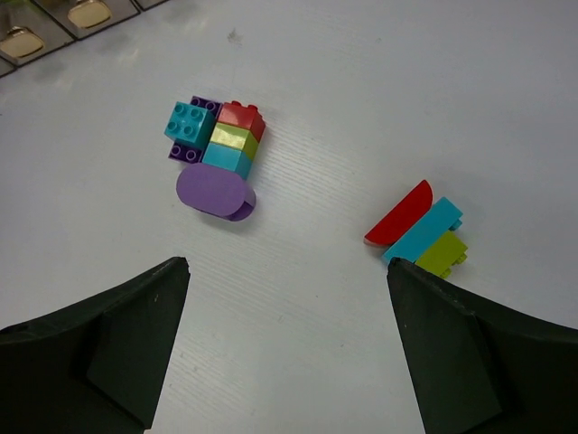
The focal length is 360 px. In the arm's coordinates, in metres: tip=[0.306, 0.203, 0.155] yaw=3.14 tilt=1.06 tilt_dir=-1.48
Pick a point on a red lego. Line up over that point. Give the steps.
Red lego: pixel (236, 115)
Spot straight below the gripper: (319, 275)
Error right in the picture: about -0.064 m
Error up in the picture: about 0.134 m
Picture right, in the arm's axes = (cos(yaw), sin(yaw)) = (cos(3.14), sin(3.14)) = (-1.000, 0.002)
Picture up, in the arm's axes = (-sin(yaw), cos(yaw)) = (-0.002, -1.000)
Move = error right * picture right + error up * picture up = -0.064 * (-1.000, 0.002) + 0.134 * (-0.002, -1.000) = (0.064, -0.134) m
Goal = tip + move = (0.306, 0.203) + (0.064, -0.134) = (0.370, 0.069) m
Length of the move = sqrt(0.064^2 + (-0.134)^2) = 0.148 m
Lined up already (within 0.02 m)? 0.148 >= 0.02, so no
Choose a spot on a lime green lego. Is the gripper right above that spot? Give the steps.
Lime green lego: pixel (446, 252)
Spot straight below the gripper: (319, 275)
Error right in the picture: about 0.094 m
Error up in the picture: about 0.014 m
Picture right, in the arm's axes = (cos(yaw), sin(yaw)) = (cos(3.14), sin(3.14)) = (-1.000, 0.002)
Picture up, in the arm's axes = (-sin(yaw), cos(yaw)) = (-0.002, -1.000)
Move = error right * picture right + error up * picture up = 0.094 * (-1.000, 0.002) + 0.014 * (-0.002, -1.000) = (-0.094, -0.014) m
Goal = tip + move = (0.306, 0.203) + (-0.094, -0.014) = (0.212, 0.189) m
Length of the move = sqrt((-0.094)^2 + (-0.014)^2) = 0.095 m
Lined up (within 0.02 m)? 0.095 >= 0.02, so no
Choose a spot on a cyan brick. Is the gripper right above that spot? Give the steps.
Cyan brick: pixel (442, 217)
Spot straight below the gripper: (319, 275)
Error right in the picture: about 0.094 m
Error up in the picture: about 0.040 m
Picture right, in the arm's axes = (cos(yaw), sin(yaw)) = (cos(3.14), sin(3.14)) = (-1.000, 0.002)
Picture up, in the arm's axes = (-sin(yaw), cos(yaw)) = (-0.002, -1.000)
Move = error right * picture right + error up * picture up = 0.094 * (-1.000, 0.002) + 0.040 * (-0.002, -1.000) = (-0.094, -0.040) m
Goal = tip + move = (0.306, 0.203) + (-0.094, -0.040) = (0.212, 0.163) m
Length of the move = sqrt((-0.094)^2 + (-0.040)^2) = 0.102 m
Lined up (within 0.02 m)? 0.102 >= 0.02, so no
